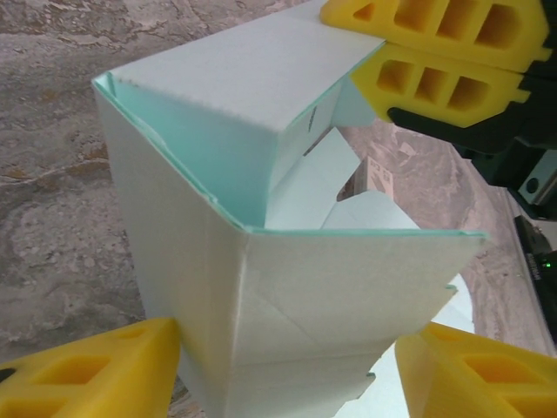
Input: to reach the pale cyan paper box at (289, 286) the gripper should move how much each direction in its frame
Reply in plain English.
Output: 0.0 centimetres to the right, 3.5 centimetres up and 2.2 centimetres back, relative to the hand.
